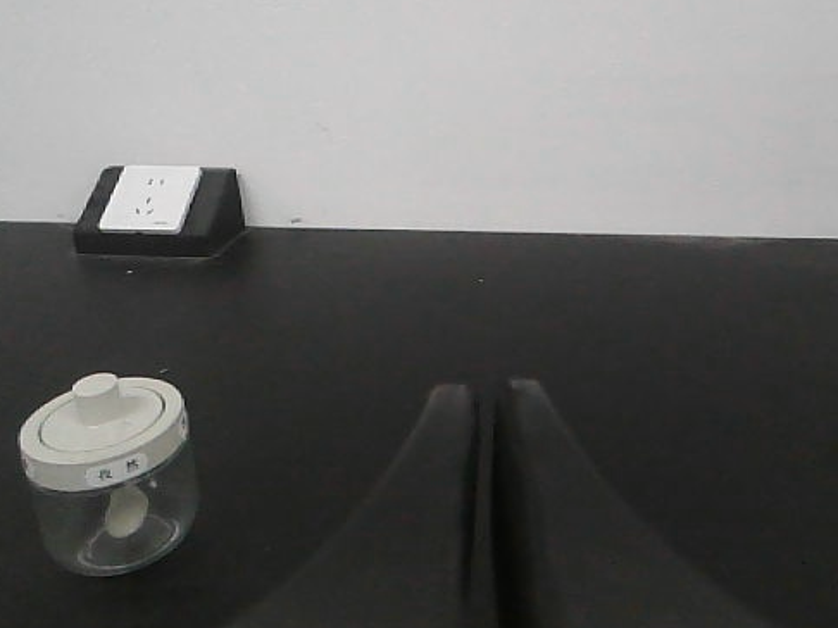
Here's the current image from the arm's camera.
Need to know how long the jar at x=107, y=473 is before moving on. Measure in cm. ~10.7cm
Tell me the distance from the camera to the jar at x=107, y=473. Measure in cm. ~41.9cm
